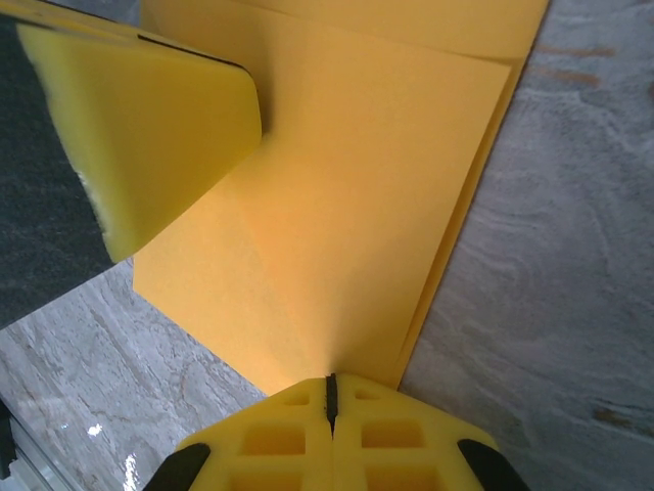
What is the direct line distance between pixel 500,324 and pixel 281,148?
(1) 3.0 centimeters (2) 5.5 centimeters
2
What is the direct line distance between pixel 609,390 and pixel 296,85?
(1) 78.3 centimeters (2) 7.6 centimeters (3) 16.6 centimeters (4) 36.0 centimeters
2
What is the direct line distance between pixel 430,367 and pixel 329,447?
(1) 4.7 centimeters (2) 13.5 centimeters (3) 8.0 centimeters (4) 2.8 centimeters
4
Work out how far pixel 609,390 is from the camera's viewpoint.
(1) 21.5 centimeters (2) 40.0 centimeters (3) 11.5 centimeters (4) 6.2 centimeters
4
